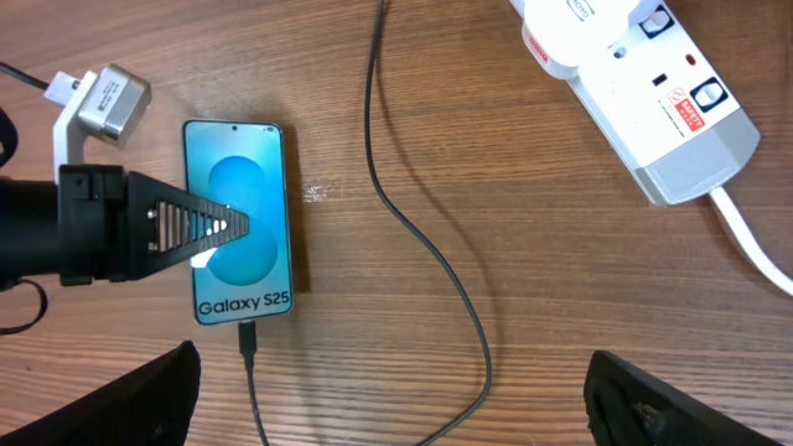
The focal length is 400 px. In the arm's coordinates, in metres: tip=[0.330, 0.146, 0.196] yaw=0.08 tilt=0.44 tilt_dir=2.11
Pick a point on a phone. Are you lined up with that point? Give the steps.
Phone: at (236, 171)
Going straight down, the gripper lands at: (450, 258)
Error right in the image ≈ -0.156 m
Error up in the image ≈ 0.063 m
Image right, in the arm's axes = (cos(yaw), sin(yaw)) = (cos(0.08), sin(0.08)) = (0.997, 0.080)
Image up, in the arm's axes = (-sin(yaw), cos(yaw)) = (-0.080, 0.997)
Move = error right × image right + error up × image up = -0.156 × (0.997, 0.080) + 0.063 × (-0.080, 0.997) = (-0.161, 0.050) m
New position = tip + move = (0.330, 0.146) + (-0.161, 0.050) = (0.169, 0.196) m
Distance to move = √((-0.161)² + 0.050²) = 0.169 m
Lined up (within 0.02 m)? 0.169 ≥ 0.02, so no
